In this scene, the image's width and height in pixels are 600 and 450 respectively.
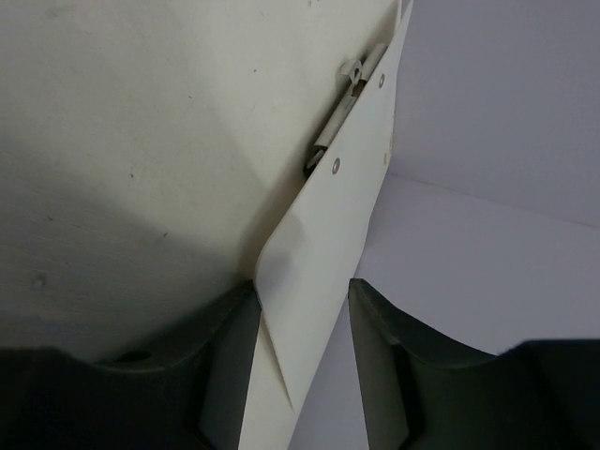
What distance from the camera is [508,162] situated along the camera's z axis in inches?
15.85

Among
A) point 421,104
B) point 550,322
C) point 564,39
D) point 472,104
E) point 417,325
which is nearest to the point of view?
point 417,325

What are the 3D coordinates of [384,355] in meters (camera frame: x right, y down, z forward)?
(0.016, 0.026, 0.075)

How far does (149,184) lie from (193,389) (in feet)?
0.125

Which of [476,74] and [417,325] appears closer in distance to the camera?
[417,325]

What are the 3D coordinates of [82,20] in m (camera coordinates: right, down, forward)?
(-0.030, -0.028, 0.049)

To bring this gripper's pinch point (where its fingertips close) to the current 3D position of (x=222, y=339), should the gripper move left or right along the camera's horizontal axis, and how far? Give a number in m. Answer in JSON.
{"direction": "left", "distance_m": 0.018}

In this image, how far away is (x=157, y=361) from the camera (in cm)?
6.7

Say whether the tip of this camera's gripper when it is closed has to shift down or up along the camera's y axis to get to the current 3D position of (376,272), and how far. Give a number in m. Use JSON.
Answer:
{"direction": "down", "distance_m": 0.034}

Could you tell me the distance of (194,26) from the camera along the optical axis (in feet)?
0.226

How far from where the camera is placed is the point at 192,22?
68 millimetres

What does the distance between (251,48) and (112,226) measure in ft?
0.178

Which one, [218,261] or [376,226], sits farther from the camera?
[376,226]

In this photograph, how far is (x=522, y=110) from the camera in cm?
32.2

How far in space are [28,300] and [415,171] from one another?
49.0 centimetres

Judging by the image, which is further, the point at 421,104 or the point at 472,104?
the point at 421,104

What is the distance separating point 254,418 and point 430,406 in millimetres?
193

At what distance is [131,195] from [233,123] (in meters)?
0.036

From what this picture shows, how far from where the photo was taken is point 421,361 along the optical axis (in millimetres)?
62

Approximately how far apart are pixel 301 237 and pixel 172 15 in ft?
0.394

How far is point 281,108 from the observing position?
0.119m

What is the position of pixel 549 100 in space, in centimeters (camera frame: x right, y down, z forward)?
(20.3, -10.5, 30.2)

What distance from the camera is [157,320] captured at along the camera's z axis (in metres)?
0.090

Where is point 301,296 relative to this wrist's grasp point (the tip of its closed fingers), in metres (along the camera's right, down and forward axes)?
(0.000, 0.017, 0.066)

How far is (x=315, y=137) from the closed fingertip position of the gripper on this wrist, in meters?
0.065

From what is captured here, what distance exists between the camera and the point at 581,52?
0.251 m

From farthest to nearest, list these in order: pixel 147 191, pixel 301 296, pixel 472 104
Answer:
pixel 472 104, pixel 301 296, pixel 147 191
